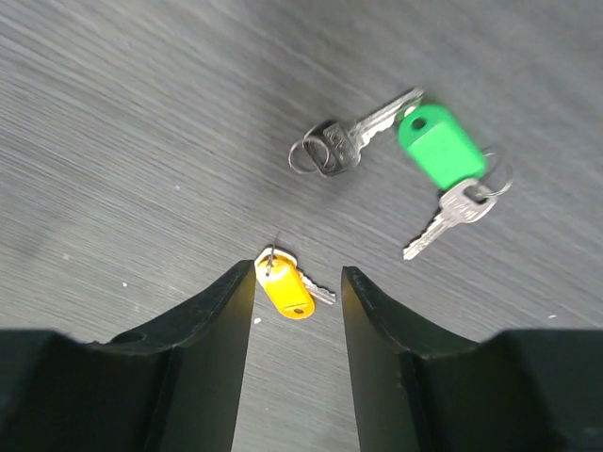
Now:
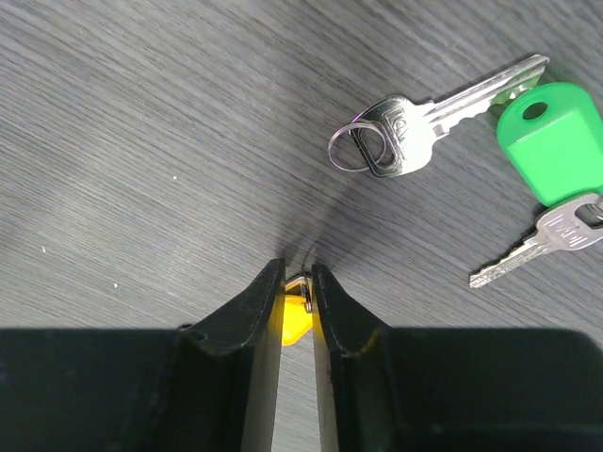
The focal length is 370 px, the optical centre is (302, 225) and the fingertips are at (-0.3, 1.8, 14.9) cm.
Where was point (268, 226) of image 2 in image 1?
[249, 221]
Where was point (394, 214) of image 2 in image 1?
[341, 204]
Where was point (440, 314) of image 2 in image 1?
[387, 285]
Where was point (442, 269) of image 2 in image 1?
[382, 246]
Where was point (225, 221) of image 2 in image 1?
[216, 220]
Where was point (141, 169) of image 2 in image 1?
[152, 182]
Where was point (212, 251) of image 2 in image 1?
[206, 246]
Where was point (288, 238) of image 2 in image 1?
[265, 230]
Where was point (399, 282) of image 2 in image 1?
[351, 260]
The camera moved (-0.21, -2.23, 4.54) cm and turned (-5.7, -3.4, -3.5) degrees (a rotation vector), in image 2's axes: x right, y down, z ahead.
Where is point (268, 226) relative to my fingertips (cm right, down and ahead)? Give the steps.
In image 1: (249, 221)
Lens distortion: small
Without the rotation = (249, 221) rotated by (5.7, 3.4, 3.5) degrees = (272, 182)
Shift in y = 182 − 226 = -44 px
Pixels from centre = 182 − 225 = -43 px
Depth = (focal length × move down − pixels from centre × move ahead) / shift = (370 × (-2.23) − (-43) × 4.54) / (-44) = (-825.1 − (-195.22)) / (-44) = -629.88 / (-44) = 14.3 cm
Right of the camera = (x − centre x) × depth / focal length = (268 − 302) × 14.3 / 370 = -1.3 cm
Down from the camera = (y − centre y) × depth / focal length = (226 − 225) × 14.3 / 370 = 0.0 cm
Offset = (right, down, depth) − fingertips = (-1.3, 0.0, 14.3) − (-0.3, 1.8, 14.9) = (-1.0, -1.8, -0.6) cm
Is that point where the fingertips would close? maybe
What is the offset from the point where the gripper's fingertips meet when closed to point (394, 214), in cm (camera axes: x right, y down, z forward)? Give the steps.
In image 1: (341, 204)
Lens distortion: small
Without the rotation = (341, 204) rotated by (5.7, 3.4, 3.5) degrees = (366, 170)
Shift in y = 170 − 214 = -44 px
Pixels from centre = 170 − 225 = -55 px
Depth = (focal length × move down − pixels from centre × move ahead) / shift = (370 × (-2.23) − (-55) × 4.54) / (-44) = (-825.1 − (-249.7)) / (-44) = -575.4 / (-44) = 13.1 cm
Right of the camera = (x − centre x) × depth / focal length = (394 − 302) × 13.1 / 370 = 3.3 cm
Down from the camera = (y − centre y) × depth / focal length = (214 − 225) × 13.1 / 370 = -0.4 cm
Offset = (right, down, depth) − fingertips = (3.3, -0.4, 13.1) − (-0.3, 1.8, 14.9) = (3.6, -2.2, -1.8) cm
Is that point where the fingertips would close? no
